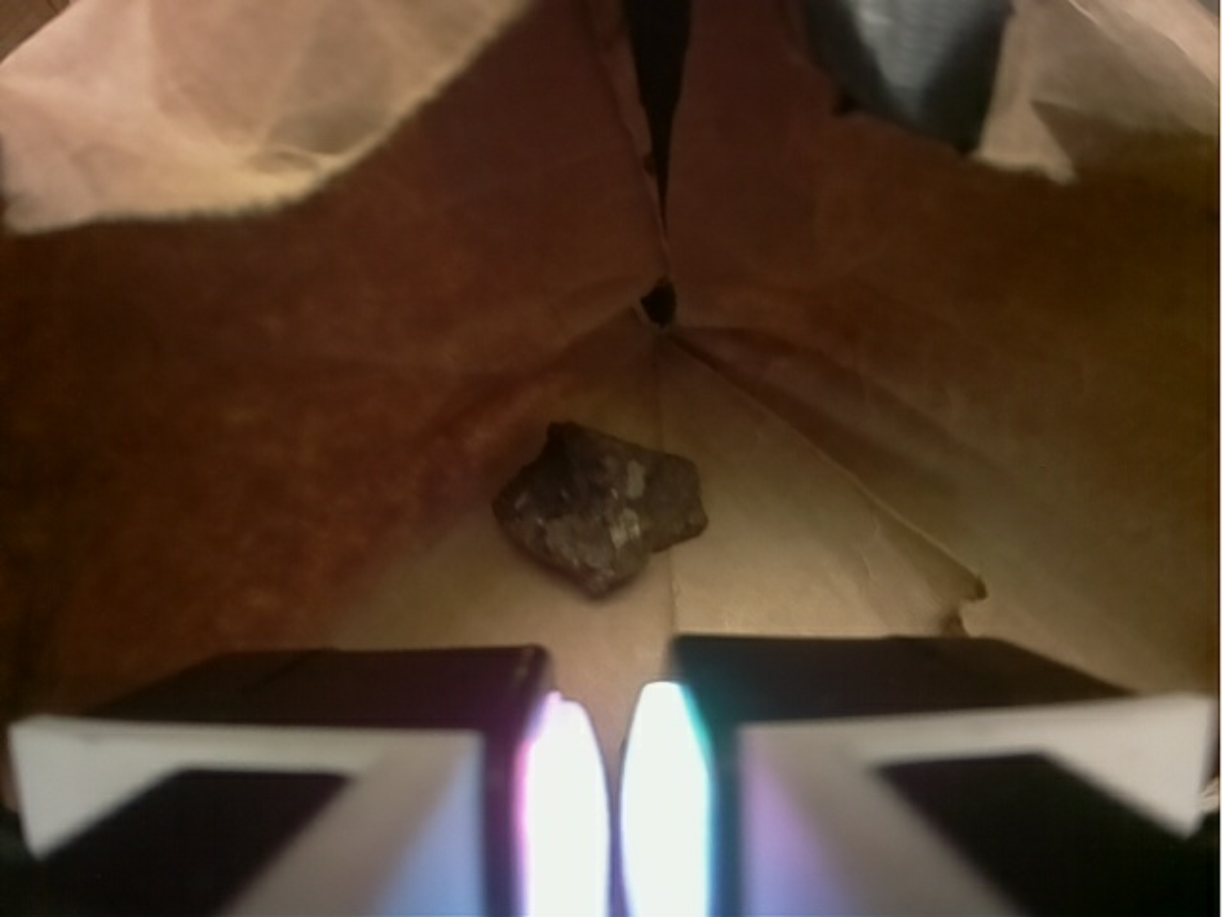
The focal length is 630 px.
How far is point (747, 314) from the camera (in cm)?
12.8
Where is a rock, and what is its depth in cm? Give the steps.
Location: (604, 501)
Opposite edges: (539, 455), (664, 547)
Span in pixels = √((664 - 539)² + (547 - 455)²) = 155 px
Real span ≈ 3.2 cm
Distance = focal length · real span / span in pixels = 630 · 3.2 / 155 = 13.0 cm
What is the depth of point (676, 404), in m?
0.141
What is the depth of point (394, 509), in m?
0.136
